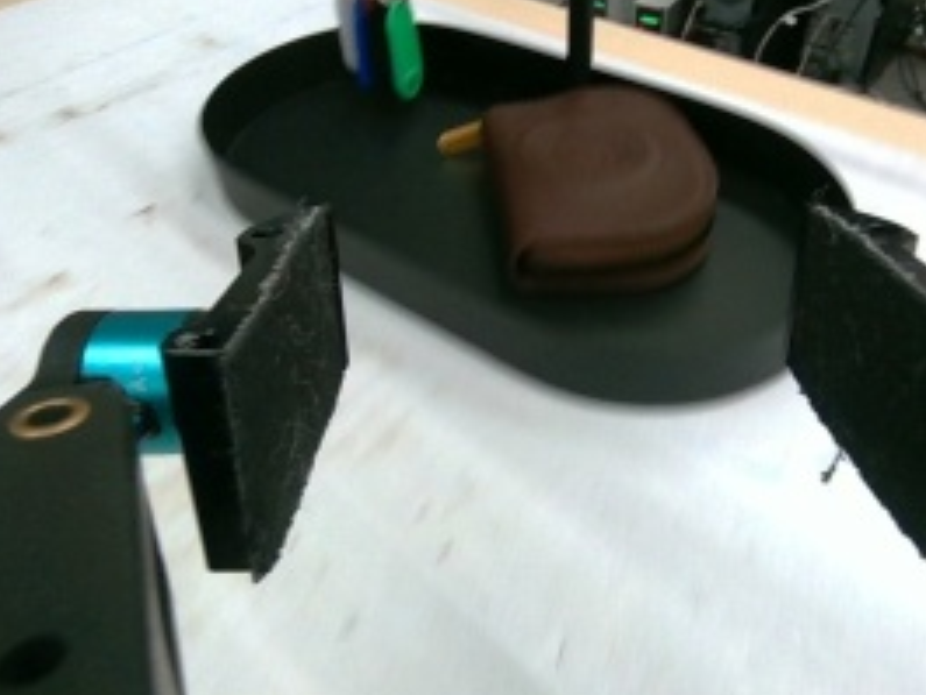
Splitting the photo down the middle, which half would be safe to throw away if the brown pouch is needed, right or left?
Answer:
left
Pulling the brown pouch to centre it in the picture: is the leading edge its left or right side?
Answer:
left
